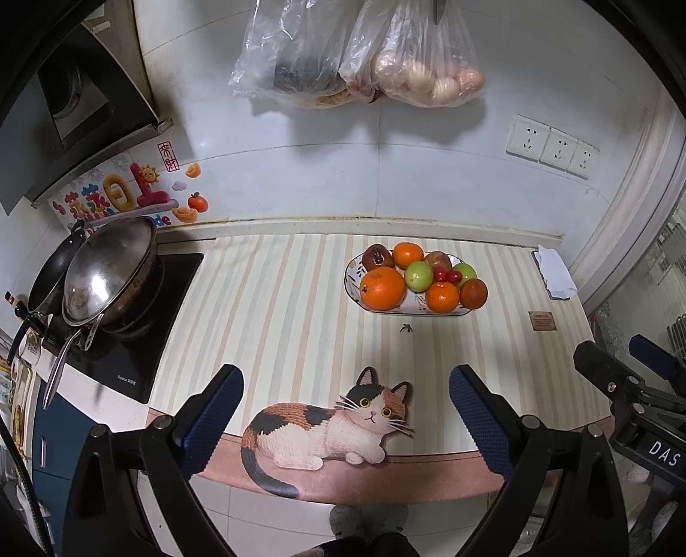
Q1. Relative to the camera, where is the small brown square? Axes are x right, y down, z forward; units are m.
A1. (0.422, 0.063, 0.450)

